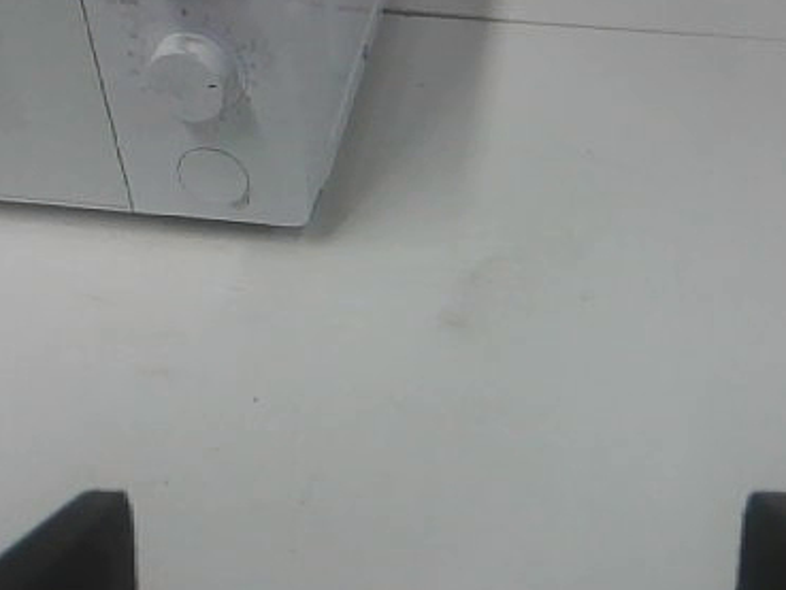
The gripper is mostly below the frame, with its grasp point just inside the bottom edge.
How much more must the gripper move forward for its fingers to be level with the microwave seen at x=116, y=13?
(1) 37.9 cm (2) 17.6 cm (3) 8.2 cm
(1)
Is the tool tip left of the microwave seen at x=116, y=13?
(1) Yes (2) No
(2)
